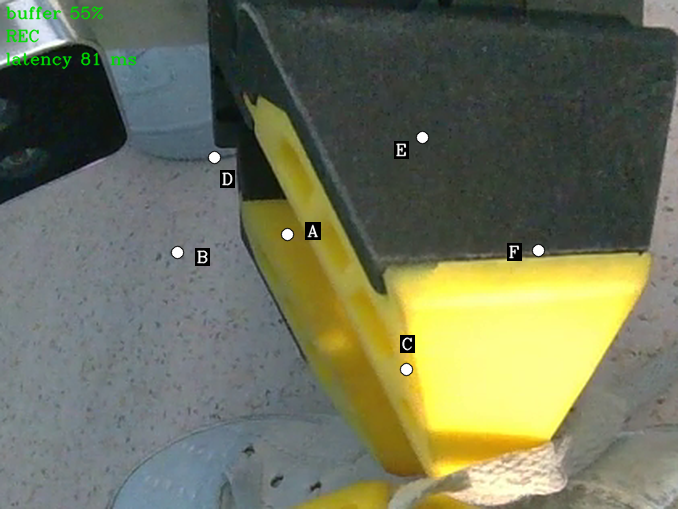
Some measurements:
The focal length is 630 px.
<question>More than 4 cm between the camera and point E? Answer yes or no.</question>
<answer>Yes</answer>
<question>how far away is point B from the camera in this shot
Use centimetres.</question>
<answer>32.2 cm</answer>
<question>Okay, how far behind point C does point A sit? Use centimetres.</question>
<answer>5.0 cm</answer>
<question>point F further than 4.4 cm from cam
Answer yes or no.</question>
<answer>Yes</answer>
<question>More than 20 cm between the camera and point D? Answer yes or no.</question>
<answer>Yes</answer>
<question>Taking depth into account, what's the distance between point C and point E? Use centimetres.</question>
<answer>2.8 cm</answer>
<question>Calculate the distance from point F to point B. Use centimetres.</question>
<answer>27.0 cm</answer>
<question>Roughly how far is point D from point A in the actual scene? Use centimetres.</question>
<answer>22.1 cm</answer>
